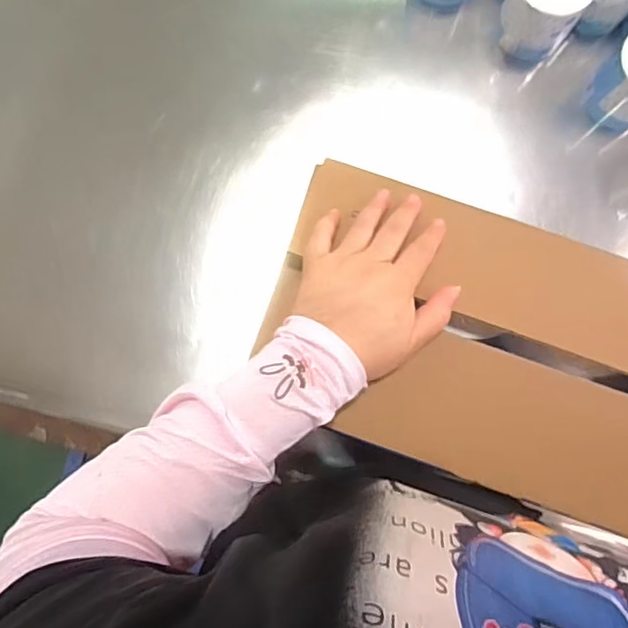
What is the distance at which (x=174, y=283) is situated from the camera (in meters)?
0.812

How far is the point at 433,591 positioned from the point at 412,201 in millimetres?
288

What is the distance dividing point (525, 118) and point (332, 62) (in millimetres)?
296

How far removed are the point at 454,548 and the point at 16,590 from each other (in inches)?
8.18

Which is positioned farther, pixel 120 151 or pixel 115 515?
pixel 120 151

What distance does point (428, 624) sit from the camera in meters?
0.223

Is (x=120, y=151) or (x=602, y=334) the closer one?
(x=602, y=334)

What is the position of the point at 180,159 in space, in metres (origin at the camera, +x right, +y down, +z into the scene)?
(-0.199, -0.232, 0.822)

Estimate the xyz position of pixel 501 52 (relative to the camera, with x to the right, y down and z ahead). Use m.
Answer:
(0.276, -0.386, 0.812)

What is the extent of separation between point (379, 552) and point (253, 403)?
5.69 inches

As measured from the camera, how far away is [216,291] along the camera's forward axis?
0.799 m

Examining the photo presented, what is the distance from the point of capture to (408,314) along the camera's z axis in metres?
0.392

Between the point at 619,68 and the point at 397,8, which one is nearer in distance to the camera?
the point at 619,68

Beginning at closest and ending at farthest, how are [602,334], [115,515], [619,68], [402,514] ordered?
[402,514]
[115,515]
[602,334]
[619,68]

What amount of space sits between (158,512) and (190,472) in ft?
0.100

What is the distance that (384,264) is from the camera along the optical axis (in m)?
0.400

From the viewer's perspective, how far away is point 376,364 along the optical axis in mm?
390

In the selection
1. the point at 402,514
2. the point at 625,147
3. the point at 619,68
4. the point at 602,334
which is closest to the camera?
the point at 402,514

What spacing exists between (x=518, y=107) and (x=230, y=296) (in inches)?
19.18

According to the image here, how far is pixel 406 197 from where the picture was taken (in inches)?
17.68

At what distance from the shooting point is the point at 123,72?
0.840 metres

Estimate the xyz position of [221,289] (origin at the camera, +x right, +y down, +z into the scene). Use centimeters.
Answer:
(-13.4, -3.6, 79.8)

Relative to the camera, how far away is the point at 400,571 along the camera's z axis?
0.243 meters
